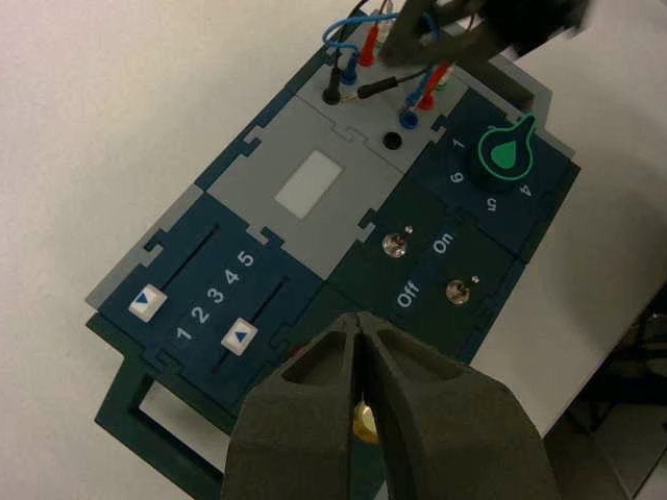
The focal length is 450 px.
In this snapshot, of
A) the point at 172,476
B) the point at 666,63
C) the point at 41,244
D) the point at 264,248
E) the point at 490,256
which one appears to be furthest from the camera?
the point at 666,63

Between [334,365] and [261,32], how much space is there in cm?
42.4

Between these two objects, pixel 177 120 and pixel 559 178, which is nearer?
pixel 559 178

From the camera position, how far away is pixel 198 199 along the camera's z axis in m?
0.295

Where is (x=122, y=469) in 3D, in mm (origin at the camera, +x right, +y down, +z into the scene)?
(-152, 159, 320)

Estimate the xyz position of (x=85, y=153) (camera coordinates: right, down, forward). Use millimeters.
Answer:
(-210, -82, 378)

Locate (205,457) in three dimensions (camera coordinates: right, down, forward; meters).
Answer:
(-0.095, 0.154, 0.331)

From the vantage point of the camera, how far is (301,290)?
0.291 m

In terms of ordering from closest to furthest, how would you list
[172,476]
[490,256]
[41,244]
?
[172,476] < [490,256] < [41,244]

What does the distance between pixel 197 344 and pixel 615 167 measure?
1.470ft

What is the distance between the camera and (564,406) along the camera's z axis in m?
0.390

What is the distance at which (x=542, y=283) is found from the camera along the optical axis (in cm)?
41.9

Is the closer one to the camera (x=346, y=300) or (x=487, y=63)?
(x=346, y=300)

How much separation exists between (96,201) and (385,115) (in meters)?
0.244

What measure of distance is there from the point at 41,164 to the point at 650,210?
57.6 cm

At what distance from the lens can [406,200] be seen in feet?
1.058

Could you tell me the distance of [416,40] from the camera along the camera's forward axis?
261 millimetres

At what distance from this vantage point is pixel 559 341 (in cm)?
40.6

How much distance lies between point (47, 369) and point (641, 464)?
584 mm

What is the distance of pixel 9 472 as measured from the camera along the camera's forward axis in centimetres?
30.8

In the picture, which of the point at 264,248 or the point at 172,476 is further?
the point at 264,248

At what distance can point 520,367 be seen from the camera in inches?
15.48

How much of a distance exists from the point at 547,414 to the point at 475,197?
0.203m
